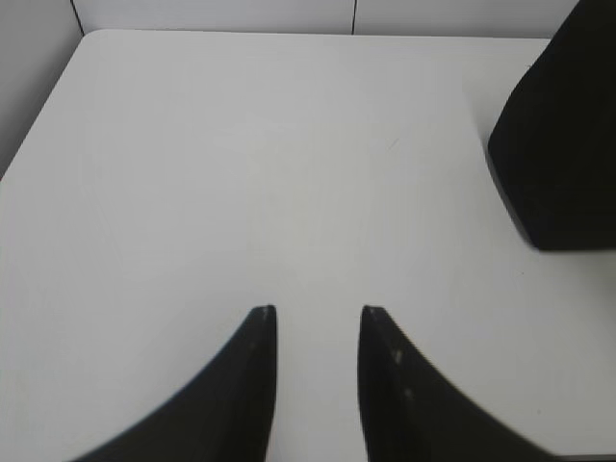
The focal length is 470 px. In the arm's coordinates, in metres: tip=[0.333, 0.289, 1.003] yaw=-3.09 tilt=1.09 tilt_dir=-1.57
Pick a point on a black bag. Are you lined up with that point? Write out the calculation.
Black bag: pixel (558, 154)
Going straight down, the gripper lands: below the image
Offset right in the image ≈ 0.200 m
Offset up in the image ≈ 0.228 m
Image right, in the arm's axes = (cos(yaw), sin(yaw)) = (cos(-3.09), sin(-3.09)) = (-0.999, -0.052)
Image up, in the arm's axes = (-sin(yaw), cos(yaw)) = (0.052, -0.999)
Move = offset right × image right + offset up × image up = 0.200 × (-0.999, -0.052) + 0.228 × (0.052, -0.999) = (-0.188, -0.238) m
Goal = tip + move = (0.333, 0.289) + (-0.188, -0.238) = (0.145, 0.051) m
Distance to move = √((-0.188)² + (-0.238)²) = 0.303 m
Lined up (within 0.02 m)? 0.303 ≥ 0.02, so no
